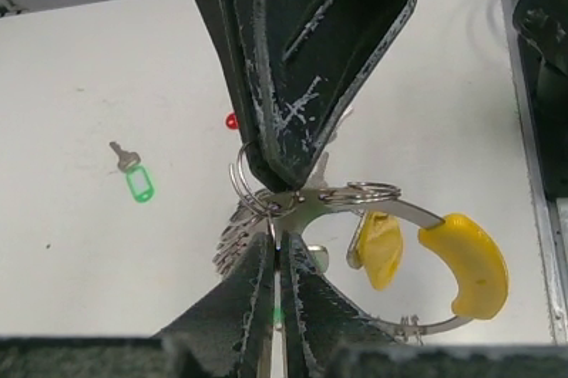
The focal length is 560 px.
**Question:** how far left-right is the yellow segment @ (459, 242) relative to the hand
(Unit: mm)
**Answer:** Right: 56 mm

**Question:** How far does the camera sit from the yellow segment @ (459, 242), in mm?
**Answer:** 177 mm

